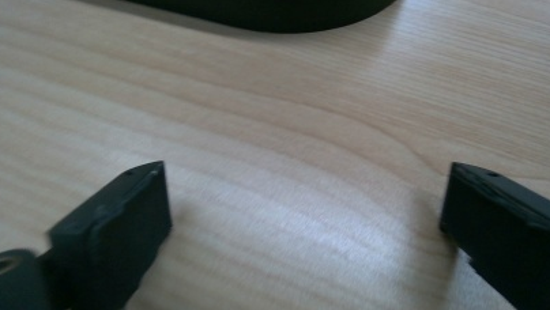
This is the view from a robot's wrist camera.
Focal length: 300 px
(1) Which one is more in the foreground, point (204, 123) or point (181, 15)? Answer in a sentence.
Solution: Looking at point (204, 123) and point (181, 15), the camera sits closer to point (204, 123).
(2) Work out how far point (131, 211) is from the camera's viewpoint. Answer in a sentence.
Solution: The distance between the lens and point (131, 211) is 2.7 inches.
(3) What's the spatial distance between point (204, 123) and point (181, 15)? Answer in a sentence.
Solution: Measured in 3D, the distance from point (204, 123) to point (181, 15) is 2.6 inches.
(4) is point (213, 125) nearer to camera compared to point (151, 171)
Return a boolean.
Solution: False
